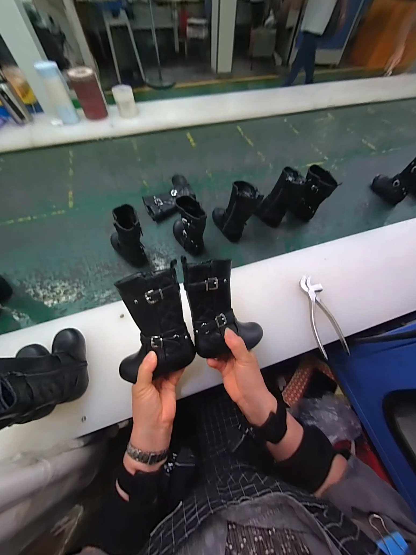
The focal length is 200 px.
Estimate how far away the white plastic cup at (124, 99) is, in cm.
91.8
